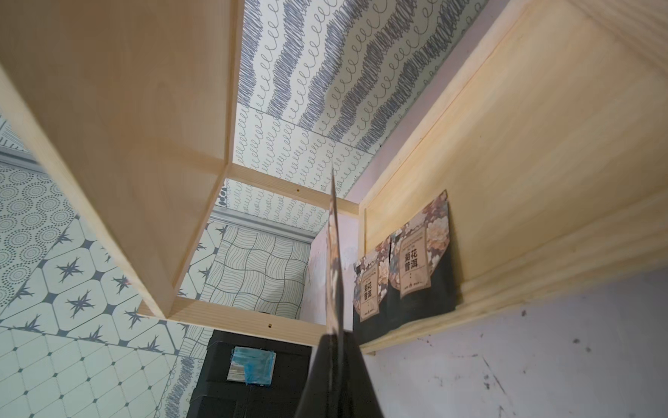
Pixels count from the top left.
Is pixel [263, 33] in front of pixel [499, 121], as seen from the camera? no
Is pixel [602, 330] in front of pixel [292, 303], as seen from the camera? yes
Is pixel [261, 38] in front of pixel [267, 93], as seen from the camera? yes
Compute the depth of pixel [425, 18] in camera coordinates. 293 mm
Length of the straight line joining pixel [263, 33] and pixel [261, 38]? 7 mm
